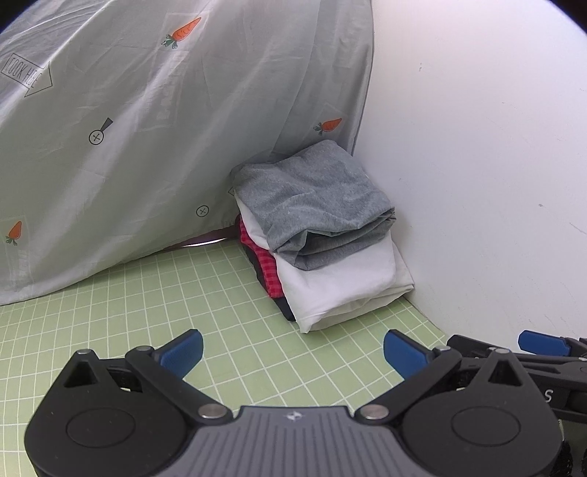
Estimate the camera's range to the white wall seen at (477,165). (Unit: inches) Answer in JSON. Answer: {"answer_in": 12.9}
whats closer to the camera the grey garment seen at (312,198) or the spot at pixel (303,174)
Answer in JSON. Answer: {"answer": "grey garment seen at (312,198)"}
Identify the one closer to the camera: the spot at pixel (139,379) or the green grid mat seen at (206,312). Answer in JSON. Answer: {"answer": "spot at pixel (139,379)"}
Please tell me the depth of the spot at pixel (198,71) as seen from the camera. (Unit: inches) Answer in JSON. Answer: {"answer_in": 13.3}
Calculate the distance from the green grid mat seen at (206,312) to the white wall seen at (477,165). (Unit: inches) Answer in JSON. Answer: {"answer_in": 19.7}
